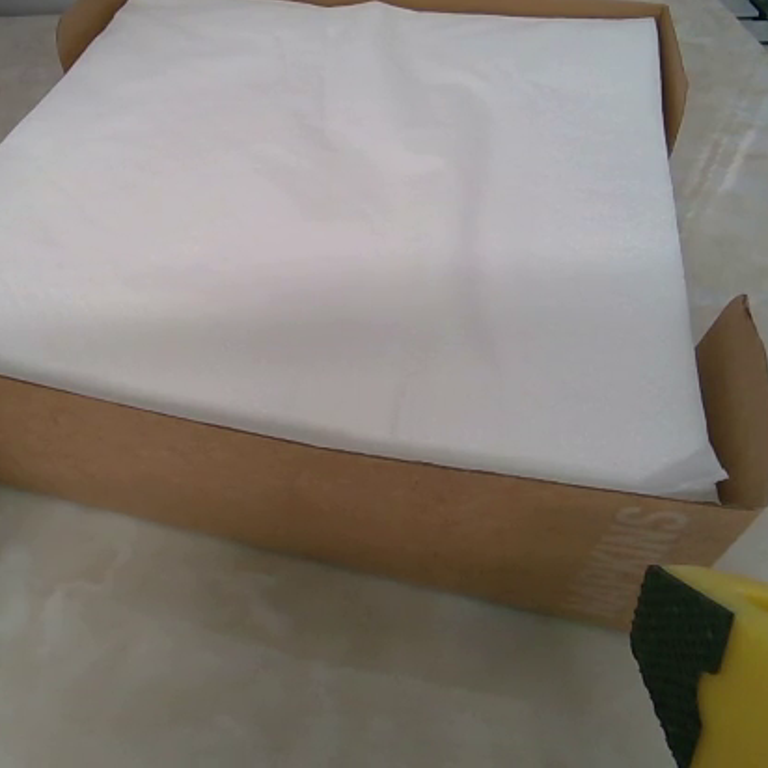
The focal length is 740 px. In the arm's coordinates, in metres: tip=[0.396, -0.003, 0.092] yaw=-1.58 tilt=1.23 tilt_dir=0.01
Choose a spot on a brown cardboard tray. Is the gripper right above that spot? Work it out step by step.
Brown cardboard tray: at (301, 498)
Going straight down, the gripper lands at: (295, 702)
Gap right in the picture ≈ 0.002 m
Gap up in the picture ≈ 0.046 m
Picture right, in the arm's axes = (cos(yaw), sin(yaw)) = (cos(-1.58), sin(-1.58)) = (-0.009, -1.000)
Picture up, in the arm's axes = (-sin(yaw), cos(yaw)) = (1.000, -0.009)
Move = gap right × picture right + gap up × picture up = 0.002 × (-0.009, -1.000) + 0.046 × (1.000, -0.009) = (0.046, -0.002) m
Goal = tip + move = (0.396, -0.003) + (0.046, -0.002) = (0.442, -0.005) m
Distance to move = √(0.046² + (-0.002)²) = 0.046 m
Lined up (within 0.02 m)? 0.046 ≥ 0.02, so no
